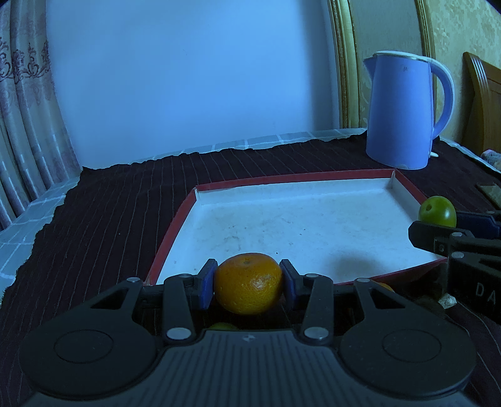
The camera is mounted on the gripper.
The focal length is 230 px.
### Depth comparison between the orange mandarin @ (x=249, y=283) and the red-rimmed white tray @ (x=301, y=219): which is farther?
the red-rimmed white tray

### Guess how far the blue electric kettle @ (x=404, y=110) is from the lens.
34.0cm

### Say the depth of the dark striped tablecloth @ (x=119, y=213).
38.2cm

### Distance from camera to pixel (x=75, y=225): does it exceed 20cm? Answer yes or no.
yes

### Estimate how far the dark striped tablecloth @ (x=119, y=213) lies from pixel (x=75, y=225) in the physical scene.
10.8cm

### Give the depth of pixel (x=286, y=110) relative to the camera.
81.0cm

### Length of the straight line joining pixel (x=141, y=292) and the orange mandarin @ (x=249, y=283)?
5.6cm

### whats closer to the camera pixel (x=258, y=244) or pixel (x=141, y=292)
pixel (x=141, y=292)

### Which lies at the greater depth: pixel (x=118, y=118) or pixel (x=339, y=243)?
pixel (x=118, y=118)

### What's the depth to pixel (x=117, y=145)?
91.2cm

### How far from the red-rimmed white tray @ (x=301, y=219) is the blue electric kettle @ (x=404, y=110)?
30.3cm

